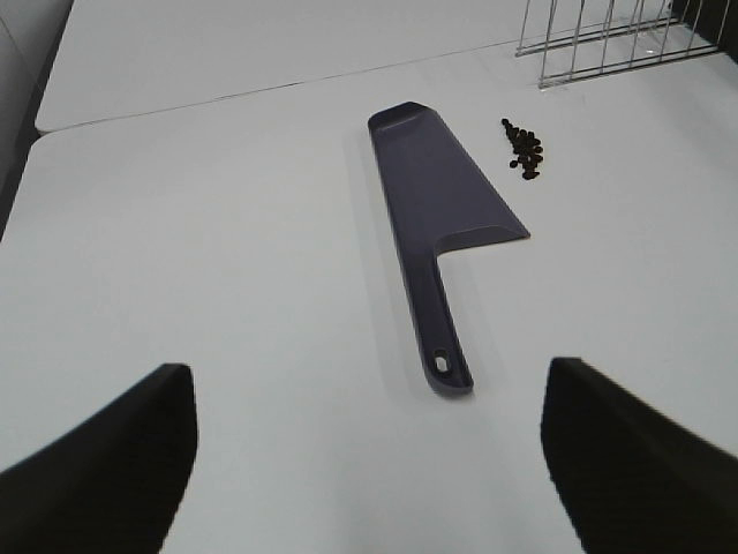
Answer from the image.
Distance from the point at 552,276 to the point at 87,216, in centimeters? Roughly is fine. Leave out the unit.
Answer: 45
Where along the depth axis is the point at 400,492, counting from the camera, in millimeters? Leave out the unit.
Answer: 364
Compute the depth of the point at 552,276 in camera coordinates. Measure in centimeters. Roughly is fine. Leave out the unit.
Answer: 47
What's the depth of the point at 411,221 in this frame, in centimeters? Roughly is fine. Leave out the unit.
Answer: 52
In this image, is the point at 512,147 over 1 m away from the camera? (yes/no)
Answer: No
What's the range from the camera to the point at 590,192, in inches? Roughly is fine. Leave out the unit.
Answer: 21
